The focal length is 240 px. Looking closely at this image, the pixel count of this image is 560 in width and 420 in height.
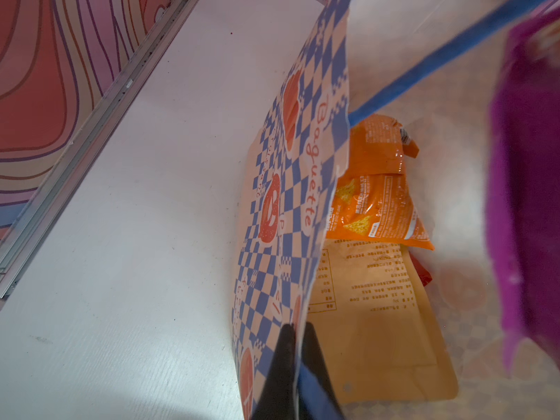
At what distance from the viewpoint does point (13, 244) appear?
0.307 metres

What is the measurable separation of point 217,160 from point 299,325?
0.993ft

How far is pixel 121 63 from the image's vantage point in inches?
15.08

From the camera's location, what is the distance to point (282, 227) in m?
0.120

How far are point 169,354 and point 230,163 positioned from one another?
239mm

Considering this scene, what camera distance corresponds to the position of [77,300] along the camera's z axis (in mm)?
279

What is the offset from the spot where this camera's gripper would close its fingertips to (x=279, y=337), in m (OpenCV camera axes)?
(-0.004, -0.007, -0.010)

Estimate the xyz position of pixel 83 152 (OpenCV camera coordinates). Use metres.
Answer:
(-0.277, -0.077, 0.345)

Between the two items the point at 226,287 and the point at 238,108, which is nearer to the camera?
the point at 226,287

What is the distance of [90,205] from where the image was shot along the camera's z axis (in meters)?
0.300

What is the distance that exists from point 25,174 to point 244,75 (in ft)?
1.041

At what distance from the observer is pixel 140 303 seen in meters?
0.291

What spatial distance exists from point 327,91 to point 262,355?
12.1 centimetres

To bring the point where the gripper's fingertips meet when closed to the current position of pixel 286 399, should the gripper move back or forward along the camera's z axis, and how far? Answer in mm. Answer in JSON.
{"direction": "back", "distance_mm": 34}

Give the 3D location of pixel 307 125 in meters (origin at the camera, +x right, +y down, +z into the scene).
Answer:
(0.012, -0.034, 0.101)

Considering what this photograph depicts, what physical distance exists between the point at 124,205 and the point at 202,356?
0.201 metres

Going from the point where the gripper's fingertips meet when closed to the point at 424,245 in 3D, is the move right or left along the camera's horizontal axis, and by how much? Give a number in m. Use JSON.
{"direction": "right", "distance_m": 0.143}

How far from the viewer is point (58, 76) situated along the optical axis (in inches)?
11.68

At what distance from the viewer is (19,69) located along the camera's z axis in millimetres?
254

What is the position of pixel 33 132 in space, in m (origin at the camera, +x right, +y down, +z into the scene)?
(-0.298, -0.088, 0.297)

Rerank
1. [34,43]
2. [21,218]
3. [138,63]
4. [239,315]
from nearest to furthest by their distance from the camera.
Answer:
[239,315]
[34,43]
[21,218]
[138,63]

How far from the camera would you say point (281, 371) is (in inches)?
2.72

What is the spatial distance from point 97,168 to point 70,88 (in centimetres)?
10.8

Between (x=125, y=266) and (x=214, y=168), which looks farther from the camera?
(x=214, y=168)

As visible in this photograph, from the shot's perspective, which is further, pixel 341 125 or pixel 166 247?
pixel 166 247

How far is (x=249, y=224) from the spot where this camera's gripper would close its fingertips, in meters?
0.144

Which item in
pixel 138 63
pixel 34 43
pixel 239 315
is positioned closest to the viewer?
pixel 239 315
